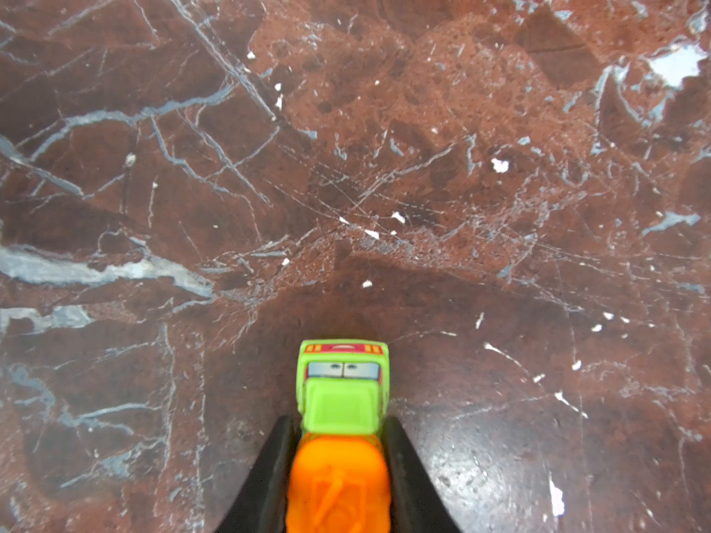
1. What is the true 3D distance from the surface at 370,245 to the surface at 666,100? (in inches)
4.9 in
2. Camera-to-surface at 548,257 range? (in inches)
4.5 in
3. Camera distance of the surface at 666,100? (in inches)
4.6 in
4. distance camera the surface at 137,112
(in inches)
4.3 in
5. For this image, determine the depth of the surface at 370,245. (in inches)
4.4 in
6. Tell me the distance from the viewpoint to the surface at 46,113. (in inches)
4.3 in
7. Estimate the camera's range to the surface at 169,21. (in inches)
4.4 in
